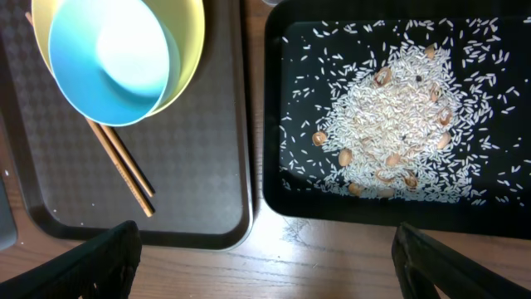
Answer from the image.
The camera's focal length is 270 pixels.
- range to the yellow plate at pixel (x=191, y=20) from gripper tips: 23.3 cm
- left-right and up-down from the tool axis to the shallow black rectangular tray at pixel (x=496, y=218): 21.3 cm to the right, 8.9 cm down
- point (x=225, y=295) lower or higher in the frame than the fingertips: lower
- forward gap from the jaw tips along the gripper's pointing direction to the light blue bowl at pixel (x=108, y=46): 23.1 cm
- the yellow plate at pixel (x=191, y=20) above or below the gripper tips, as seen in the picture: above
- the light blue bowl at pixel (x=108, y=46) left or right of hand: left
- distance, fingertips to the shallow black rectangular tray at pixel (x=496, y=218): 26.2 cm
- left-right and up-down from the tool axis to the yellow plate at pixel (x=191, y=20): 6.9 cm to the left, 7.6 cm up
